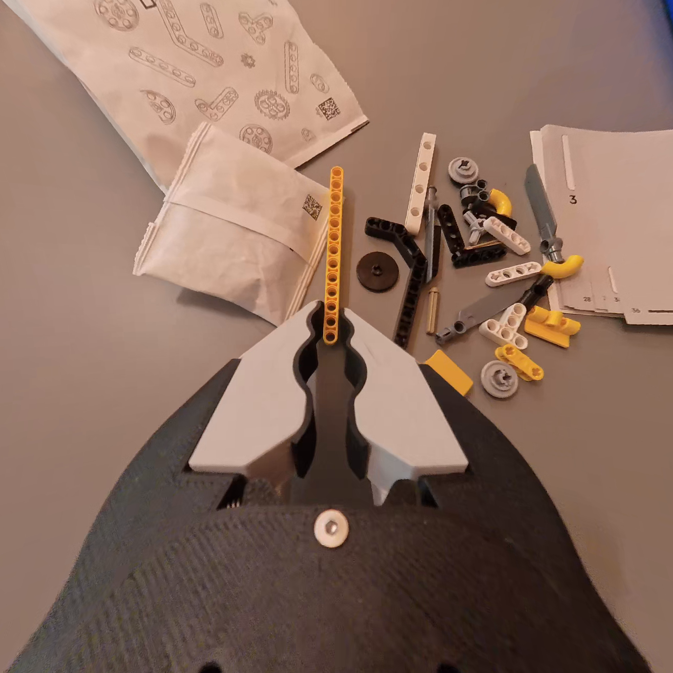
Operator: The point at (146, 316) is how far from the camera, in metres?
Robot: 0.155m.
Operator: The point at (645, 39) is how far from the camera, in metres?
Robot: 0.208m.
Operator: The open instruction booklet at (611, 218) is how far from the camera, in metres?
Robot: 0.169m.
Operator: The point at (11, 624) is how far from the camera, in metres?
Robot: 0.122m.
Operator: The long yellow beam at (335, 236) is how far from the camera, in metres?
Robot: 0.158m.
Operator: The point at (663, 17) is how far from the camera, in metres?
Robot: 0.213m.
